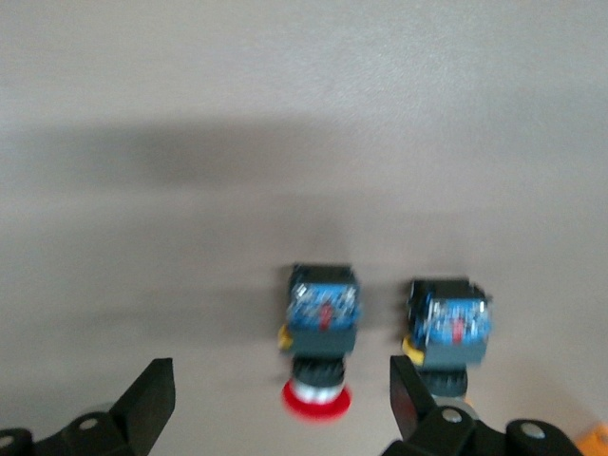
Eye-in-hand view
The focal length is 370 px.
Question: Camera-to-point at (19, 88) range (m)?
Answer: 0.165 meters

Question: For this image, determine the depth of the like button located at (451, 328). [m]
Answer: 0.183 meters

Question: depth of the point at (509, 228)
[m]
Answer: 0.197 meters

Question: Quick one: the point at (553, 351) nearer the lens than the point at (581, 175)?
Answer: no

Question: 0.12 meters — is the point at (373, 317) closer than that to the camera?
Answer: no

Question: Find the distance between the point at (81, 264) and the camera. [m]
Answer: 0.191 meters

